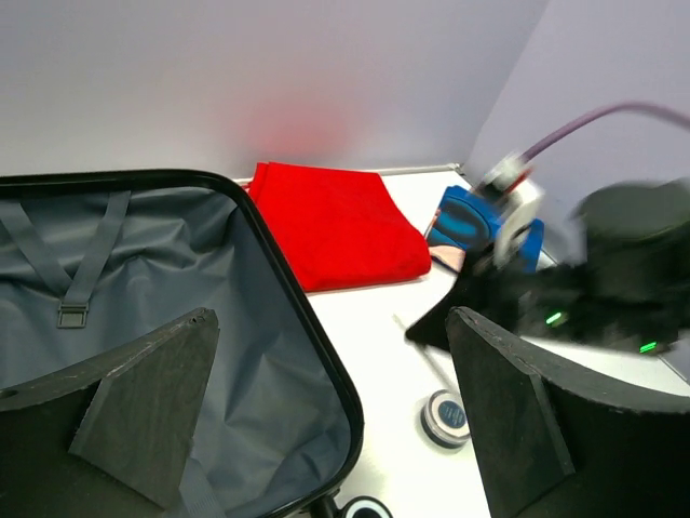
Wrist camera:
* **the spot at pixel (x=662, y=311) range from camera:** 260 mm
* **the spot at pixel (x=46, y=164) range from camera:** 594 mm
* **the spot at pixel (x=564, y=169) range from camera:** 858 mm
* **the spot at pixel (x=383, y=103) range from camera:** 812 mm
